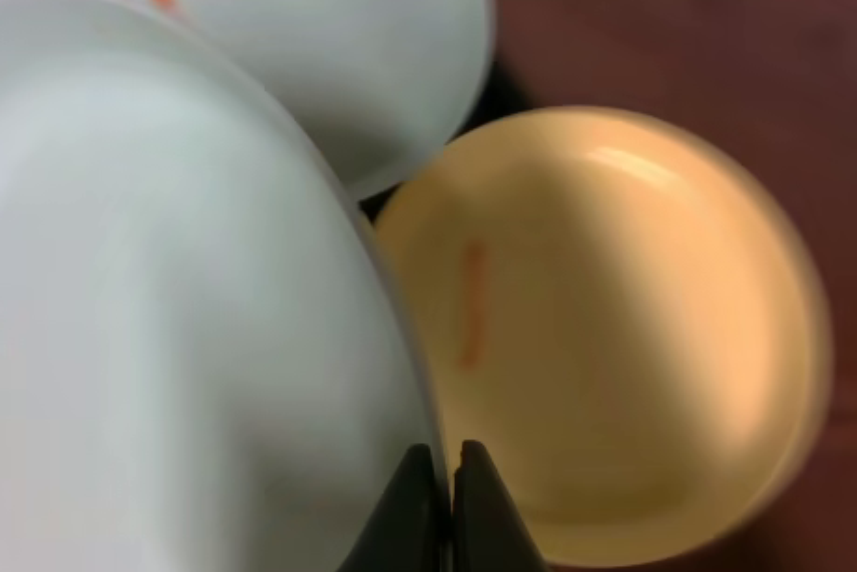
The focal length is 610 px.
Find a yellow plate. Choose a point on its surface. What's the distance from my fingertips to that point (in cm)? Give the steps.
Where the fingertips would meet: pixel (436, 497), depth ≈ 9.5 cm
Yellow plate: pixel (612, 336), depth ≈ 26.8 cm
Forward = object depth − fingertip depth = 26.8 − 9.5 = 17.3 cm
Right of the fingertips ≈ 7.7 cm
Down from the fingertips ≈ -0.8 cm
Total distance = √(forward² + right² + down²) = √(17.3² + 7.7² + (-0.8)²) = 19.0 cm
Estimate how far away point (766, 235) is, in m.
0.26
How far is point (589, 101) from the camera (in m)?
0.33
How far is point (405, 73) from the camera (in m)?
0.28
